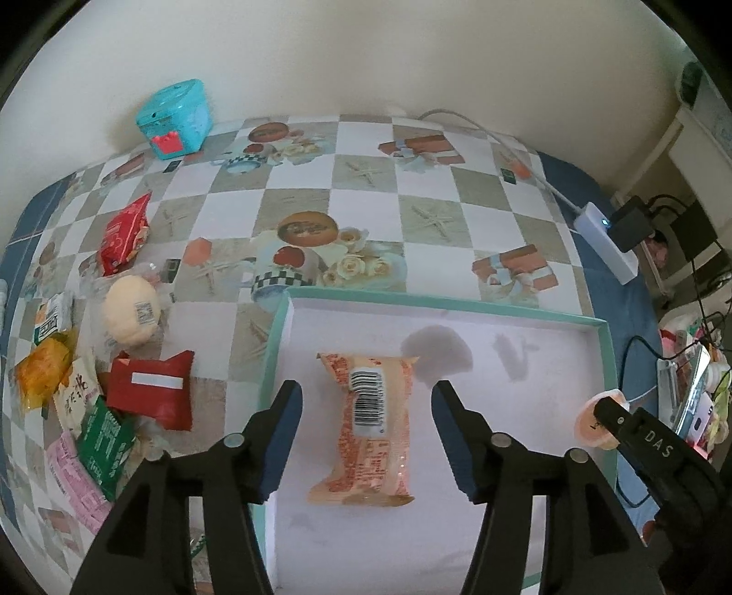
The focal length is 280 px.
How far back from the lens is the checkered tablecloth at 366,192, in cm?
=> 25.8cm.
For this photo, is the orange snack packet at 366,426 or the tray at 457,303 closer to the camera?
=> The orange snack packet.
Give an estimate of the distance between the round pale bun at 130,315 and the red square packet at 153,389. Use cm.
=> 6.2cm.
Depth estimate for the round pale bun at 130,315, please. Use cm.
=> 16.1cm.
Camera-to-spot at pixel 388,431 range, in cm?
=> 14.3cm.
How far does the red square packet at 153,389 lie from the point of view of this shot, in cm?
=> 15.1cm.
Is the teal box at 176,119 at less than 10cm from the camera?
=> No.
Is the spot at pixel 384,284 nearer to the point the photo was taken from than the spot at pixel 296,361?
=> No.
